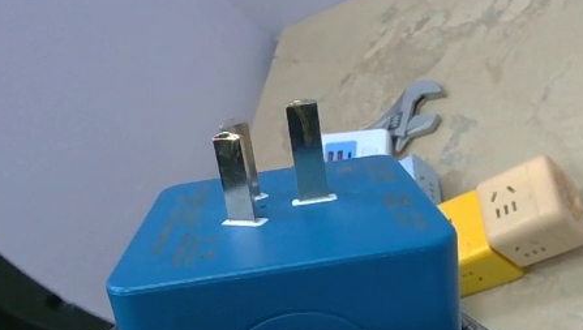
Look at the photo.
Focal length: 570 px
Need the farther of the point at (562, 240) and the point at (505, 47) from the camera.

point at (505, 47)

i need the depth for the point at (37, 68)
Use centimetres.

66.5

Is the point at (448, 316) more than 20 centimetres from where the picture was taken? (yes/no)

No

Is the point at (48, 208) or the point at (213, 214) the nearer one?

point at (213, 214)

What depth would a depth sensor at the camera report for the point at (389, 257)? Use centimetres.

8.9

